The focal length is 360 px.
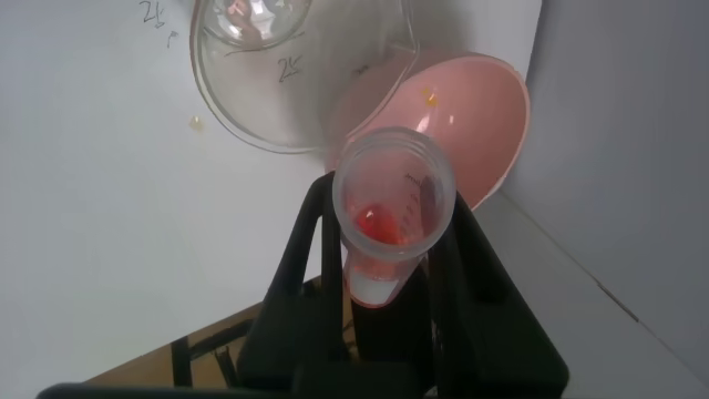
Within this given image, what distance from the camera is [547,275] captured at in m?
0.398

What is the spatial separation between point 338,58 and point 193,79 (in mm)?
93

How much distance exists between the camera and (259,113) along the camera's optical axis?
24.4 centimetres

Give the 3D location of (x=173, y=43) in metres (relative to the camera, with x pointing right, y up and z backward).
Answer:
(-0.098, 0.088, -0.196)

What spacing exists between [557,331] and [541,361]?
1.256 ft

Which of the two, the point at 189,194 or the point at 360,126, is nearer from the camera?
the point at 360,126

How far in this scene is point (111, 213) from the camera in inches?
9.76

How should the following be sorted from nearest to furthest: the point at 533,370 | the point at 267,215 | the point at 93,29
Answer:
the point at 533,370 < the point at 93,29 < the point at 267,215

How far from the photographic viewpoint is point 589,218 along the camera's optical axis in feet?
1.093

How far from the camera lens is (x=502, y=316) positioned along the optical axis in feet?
0.244

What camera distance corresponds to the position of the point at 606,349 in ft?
1.138

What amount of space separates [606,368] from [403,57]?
35.0 cm

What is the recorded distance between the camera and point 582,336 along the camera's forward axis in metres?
0.365

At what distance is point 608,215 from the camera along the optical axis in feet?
1.019

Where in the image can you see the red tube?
(394, 211)

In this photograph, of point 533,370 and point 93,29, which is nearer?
point 533,370

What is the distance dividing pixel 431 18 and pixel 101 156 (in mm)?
235

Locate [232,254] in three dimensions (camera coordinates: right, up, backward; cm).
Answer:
(-10.7, -4.6, -32.2)
